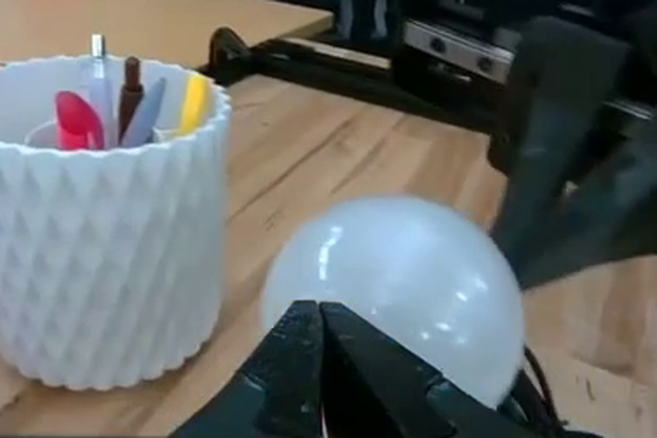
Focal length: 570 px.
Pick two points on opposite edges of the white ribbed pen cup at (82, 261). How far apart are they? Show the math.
Physical span ~ 15.4 cm
Edges: (82, 58), (82, 388)
Span in pixels = 388 - 58 = 330 px
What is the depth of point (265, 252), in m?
0.364
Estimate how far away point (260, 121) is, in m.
0.551
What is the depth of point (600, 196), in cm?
14.2
